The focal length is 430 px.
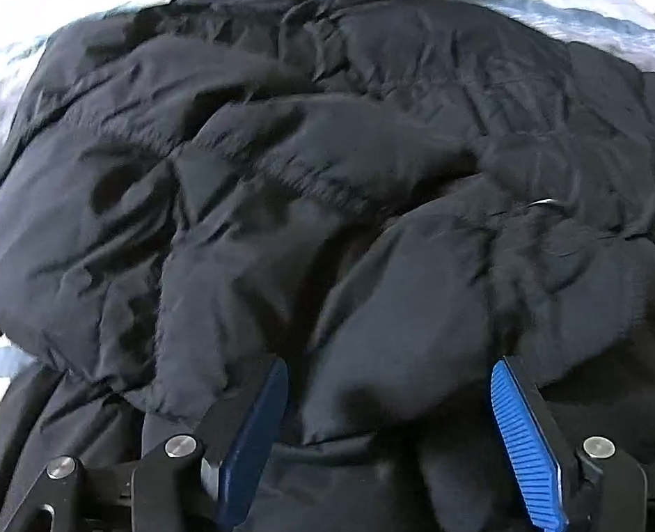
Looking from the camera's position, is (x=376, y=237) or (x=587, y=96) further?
(x=587, y=96)

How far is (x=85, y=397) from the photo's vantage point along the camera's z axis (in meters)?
0.178

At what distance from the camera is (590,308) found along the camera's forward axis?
0.438 feet

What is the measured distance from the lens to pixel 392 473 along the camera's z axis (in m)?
0.157

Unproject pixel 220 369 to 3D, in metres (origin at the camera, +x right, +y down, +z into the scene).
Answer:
(-0.038, 0.035, 0.143)

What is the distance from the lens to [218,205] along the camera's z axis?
0.165m

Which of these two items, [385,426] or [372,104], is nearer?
[385,426]

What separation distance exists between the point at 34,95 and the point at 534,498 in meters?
0.316

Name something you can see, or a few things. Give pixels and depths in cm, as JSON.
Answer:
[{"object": "black puffer coat", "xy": [310, 141], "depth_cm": 18.2}]

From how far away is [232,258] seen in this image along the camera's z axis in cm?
15.5

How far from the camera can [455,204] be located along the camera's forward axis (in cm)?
17.4

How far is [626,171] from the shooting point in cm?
25.9

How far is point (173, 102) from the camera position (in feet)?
0.614

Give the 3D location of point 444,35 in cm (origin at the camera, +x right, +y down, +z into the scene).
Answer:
(10.7, -22.4, 36.2)

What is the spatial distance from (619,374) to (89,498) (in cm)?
21.7

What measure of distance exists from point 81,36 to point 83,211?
0.557 ft

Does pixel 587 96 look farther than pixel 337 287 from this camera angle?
Yes

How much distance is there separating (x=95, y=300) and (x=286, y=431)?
88mm
